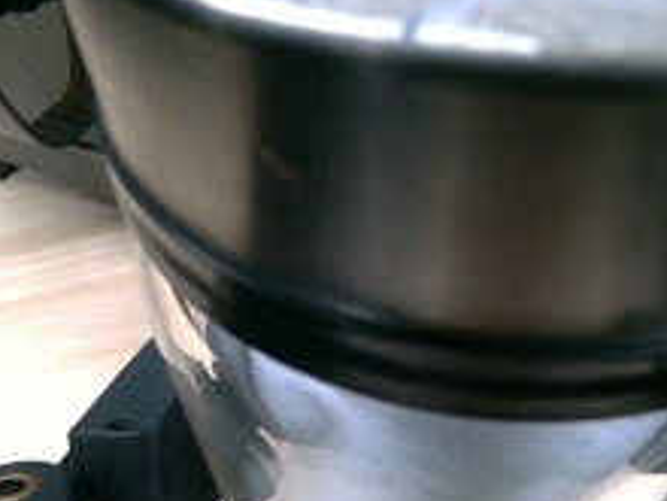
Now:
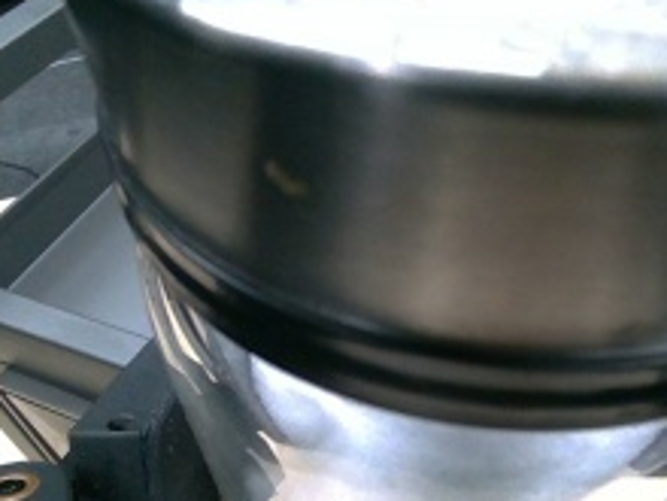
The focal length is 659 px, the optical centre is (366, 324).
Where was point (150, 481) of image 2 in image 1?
on the gripper
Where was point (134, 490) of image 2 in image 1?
on the gripper
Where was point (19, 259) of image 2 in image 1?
out of view
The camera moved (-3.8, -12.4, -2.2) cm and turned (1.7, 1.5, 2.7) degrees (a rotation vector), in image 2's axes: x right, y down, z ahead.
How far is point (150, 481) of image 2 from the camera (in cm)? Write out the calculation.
In image 1: it moves with the camera, so can't triangulate
Depth by eye ≈ 7.1 cm
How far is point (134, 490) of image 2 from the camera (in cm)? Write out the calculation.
In image 1: it moves with the camera, so can't triangulate
Depth by eye ≈ 7.1 cm
